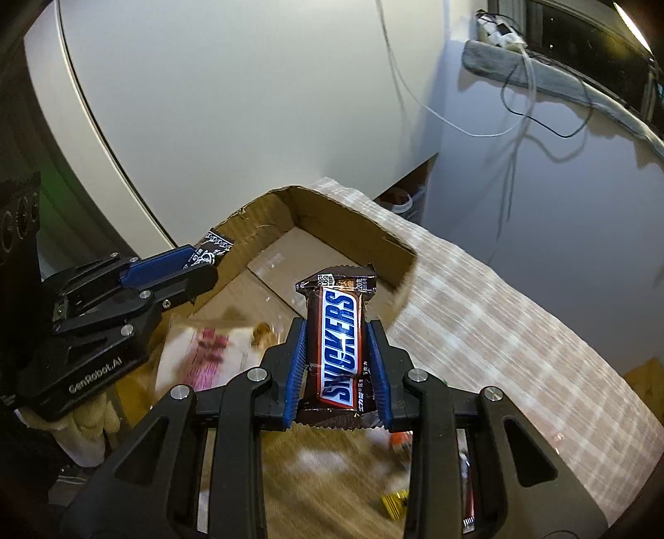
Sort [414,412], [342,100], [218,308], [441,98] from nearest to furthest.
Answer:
[414,412] < [218,308] < [342,100] < [441,98]

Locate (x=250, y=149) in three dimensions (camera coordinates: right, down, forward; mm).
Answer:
(-97, -131, 270)

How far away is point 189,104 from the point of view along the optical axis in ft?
0.613

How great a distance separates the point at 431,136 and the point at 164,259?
60.0 centimetres

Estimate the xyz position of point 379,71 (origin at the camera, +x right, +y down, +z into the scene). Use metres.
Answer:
(0.074, -0.301, 0.319)

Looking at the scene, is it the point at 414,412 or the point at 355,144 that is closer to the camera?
the point at 414,412

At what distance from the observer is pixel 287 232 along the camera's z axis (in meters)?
0.291

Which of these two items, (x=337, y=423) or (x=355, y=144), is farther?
(x=355, y=144)

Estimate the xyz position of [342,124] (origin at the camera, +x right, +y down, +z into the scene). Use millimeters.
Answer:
(14, -203, 343)

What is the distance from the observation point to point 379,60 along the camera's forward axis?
30.4 centimetres

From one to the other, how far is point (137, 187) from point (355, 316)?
0.798 ft

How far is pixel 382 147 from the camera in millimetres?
436

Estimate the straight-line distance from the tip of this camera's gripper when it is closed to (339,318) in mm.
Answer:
24

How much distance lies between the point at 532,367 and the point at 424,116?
51.1 centimetres

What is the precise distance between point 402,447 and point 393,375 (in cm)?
11.5

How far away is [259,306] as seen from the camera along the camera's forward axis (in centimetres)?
23.8

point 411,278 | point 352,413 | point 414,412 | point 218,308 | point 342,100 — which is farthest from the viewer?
point 342,100

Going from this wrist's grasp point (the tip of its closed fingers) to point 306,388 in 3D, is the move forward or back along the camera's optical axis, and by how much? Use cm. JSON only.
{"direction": "back", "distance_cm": 3.5}

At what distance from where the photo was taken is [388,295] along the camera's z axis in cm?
22.8

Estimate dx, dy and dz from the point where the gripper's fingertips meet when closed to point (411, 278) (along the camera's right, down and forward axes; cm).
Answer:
(5.5, -2.4, 4.8)

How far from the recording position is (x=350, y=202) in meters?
0.315

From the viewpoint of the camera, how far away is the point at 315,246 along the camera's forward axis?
0.276 m

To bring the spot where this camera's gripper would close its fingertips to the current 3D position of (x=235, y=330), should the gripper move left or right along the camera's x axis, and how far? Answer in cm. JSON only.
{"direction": "left", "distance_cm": 8.0}

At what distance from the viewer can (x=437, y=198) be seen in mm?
715

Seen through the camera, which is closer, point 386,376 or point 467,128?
point 386,376

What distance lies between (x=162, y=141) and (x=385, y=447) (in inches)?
13.14

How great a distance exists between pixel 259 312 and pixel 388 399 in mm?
186
